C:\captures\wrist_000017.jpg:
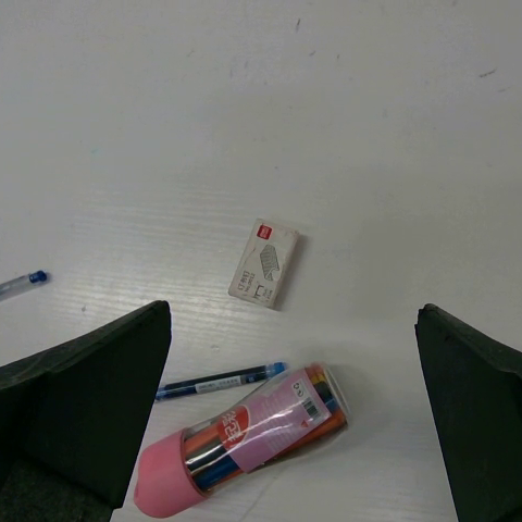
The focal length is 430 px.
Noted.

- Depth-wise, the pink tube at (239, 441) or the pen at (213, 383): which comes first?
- The pink tube
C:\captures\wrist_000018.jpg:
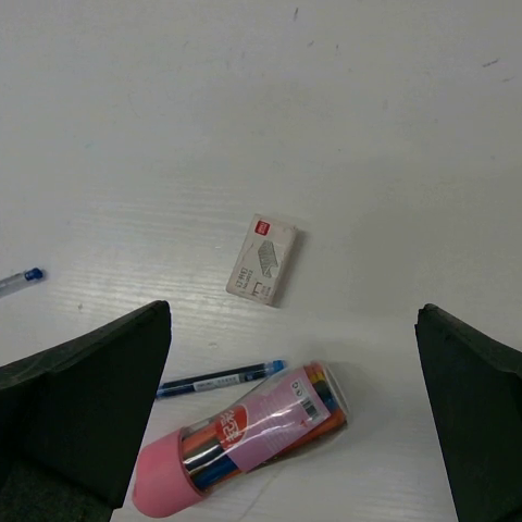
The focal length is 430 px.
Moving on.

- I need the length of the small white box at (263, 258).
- 2.1 inches
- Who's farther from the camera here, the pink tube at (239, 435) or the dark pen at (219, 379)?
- The dark pen
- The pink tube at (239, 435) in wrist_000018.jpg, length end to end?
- 5.1 inches
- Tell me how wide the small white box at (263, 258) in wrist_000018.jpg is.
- 1.1 inches
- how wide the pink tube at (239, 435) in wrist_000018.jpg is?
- 1.4 inches
